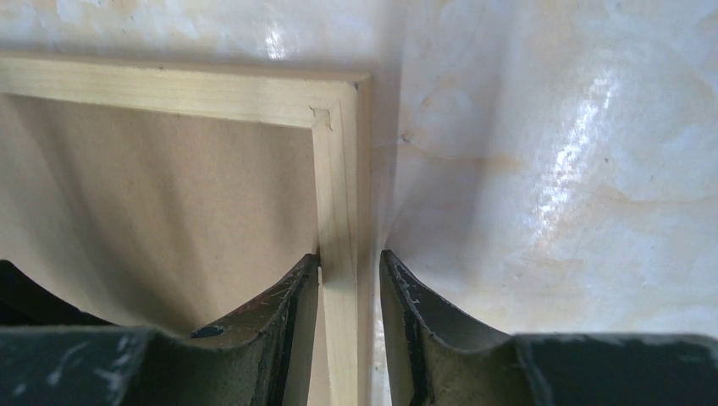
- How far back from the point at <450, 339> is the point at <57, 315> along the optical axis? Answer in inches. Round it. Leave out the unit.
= 4
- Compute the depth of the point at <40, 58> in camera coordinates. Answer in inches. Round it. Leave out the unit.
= 6
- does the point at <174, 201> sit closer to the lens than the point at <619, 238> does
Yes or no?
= No.
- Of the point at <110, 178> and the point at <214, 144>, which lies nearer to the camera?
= point at <214, 144>
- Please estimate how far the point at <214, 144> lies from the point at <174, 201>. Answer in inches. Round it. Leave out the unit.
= 2
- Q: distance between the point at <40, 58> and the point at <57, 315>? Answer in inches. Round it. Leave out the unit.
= 5
